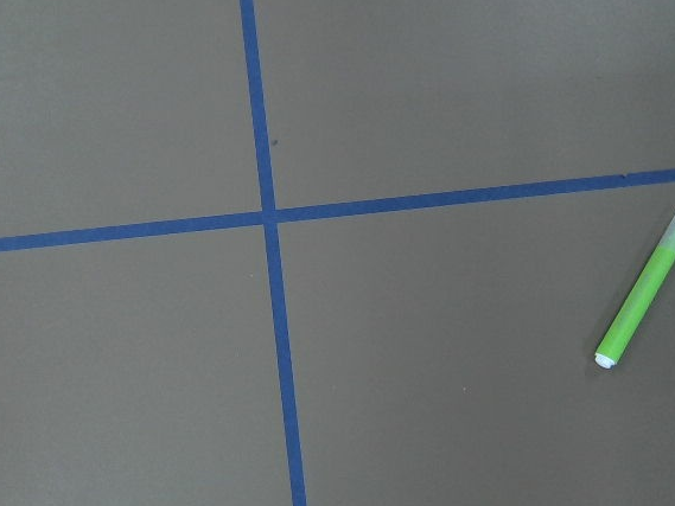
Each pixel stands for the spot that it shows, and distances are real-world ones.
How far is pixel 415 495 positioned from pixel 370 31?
0.349 m

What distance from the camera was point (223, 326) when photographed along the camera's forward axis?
405 mm

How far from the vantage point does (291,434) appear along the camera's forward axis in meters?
0.402

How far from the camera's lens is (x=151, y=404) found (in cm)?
39.9

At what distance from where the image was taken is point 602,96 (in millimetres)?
425

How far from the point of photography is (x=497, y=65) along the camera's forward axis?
0.424 meters

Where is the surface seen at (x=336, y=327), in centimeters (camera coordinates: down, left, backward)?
(5.6, 0.1, -40.8)

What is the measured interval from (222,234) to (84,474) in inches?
7.96

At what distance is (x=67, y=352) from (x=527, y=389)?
341 millimetres

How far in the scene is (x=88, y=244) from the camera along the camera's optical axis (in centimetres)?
40.4

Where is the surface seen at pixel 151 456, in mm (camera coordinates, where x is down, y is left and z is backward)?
(149, 136, -397)

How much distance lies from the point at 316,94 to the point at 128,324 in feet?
0.725

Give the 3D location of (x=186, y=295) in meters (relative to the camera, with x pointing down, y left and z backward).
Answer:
(0.032, 0.111, -0.405)

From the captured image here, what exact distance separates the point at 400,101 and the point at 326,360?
7.98 inches

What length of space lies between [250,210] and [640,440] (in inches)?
13.29

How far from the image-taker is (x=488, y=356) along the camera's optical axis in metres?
0.410

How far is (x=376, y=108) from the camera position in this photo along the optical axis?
418 millimetres

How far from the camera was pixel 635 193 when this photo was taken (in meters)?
0.422
